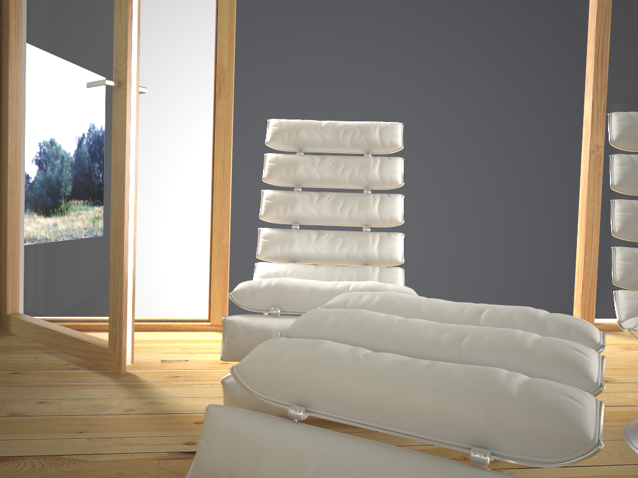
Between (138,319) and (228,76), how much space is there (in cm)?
122

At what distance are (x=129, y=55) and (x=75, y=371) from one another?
1118 millimetres

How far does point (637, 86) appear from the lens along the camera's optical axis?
9.38ft

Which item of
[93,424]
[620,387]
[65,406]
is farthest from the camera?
[620,387]

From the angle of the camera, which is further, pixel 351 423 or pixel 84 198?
pixel 84 198

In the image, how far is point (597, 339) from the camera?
3.22 ft

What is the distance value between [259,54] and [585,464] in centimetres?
208

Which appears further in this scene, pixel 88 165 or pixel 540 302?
pixel 540 302

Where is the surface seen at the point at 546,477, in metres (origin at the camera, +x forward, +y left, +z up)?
(1.30, -0.53, -0.60)

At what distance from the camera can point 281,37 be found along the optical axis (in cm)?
260

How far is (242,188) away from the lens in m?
2.61

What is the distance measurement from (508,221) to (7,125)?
2377 millimetres

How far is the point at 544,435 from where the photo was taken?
0.71 meters

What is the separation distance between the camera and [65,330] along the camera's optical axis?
2142 millimetres

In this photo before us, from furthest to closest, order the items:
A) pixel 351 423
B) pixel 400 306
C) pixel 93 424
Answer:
pixel 93 424 > pixel 400 306 > pixel 351 423

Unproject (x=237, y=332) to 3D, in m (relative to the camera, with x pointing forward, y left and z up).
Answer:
(1.50, 0.22, -0.30)

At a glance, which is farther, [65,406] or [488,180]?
[488,180]

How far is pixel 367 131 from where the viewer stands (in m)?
2.24

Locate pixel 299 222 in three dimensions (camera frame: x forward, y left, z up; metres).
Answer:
(2.20, 0.08, 0.00)

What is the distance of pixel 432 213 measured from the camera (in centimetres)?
274

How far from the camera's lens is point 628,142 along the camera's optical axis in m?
1.84

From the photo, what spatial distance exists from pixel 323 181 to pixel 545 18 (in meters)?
1.52

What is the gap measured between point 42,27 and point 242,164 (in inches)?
38.8
